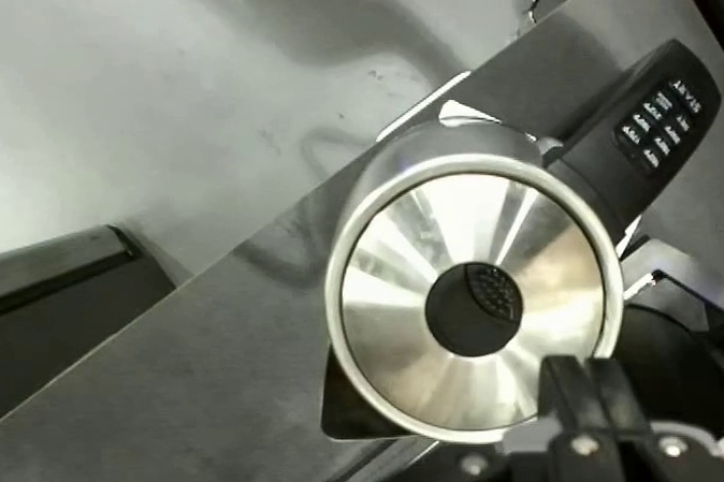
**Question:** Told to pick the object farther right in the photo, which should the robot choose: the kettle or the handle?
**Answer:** The handle

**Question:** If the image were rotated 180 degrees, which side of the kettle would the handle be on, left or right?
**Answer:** Left

